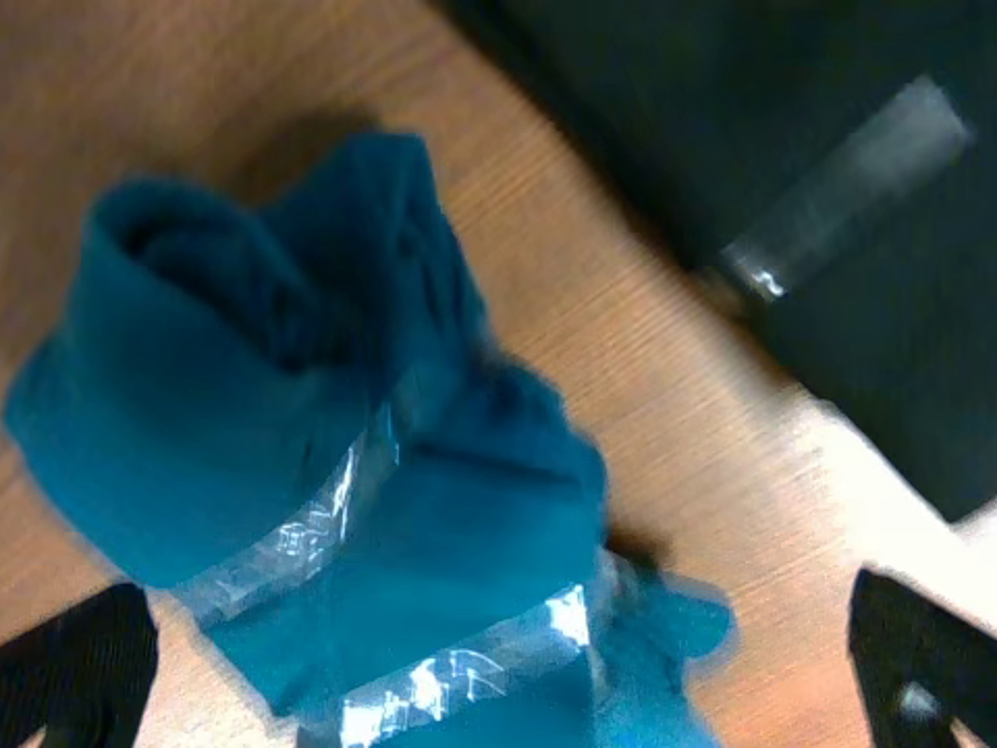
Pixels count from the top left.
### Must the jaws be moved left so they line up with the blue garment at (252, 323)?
Yes

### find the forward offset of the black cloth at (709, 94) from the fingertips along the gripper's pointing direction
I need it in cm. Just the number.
8.3

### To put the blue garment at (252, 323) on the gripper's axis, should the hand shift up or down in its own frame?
up

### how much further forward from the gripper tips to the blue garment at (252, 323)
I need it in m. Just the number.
0.055

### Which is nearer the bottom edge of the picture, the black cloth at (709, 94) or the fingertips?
The fingertips

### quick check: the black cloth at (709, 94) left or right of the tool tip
right

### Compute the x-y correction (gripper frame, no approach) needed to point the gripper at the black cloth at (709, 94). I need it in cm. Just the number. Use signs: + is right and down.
(5.0, -6.5)

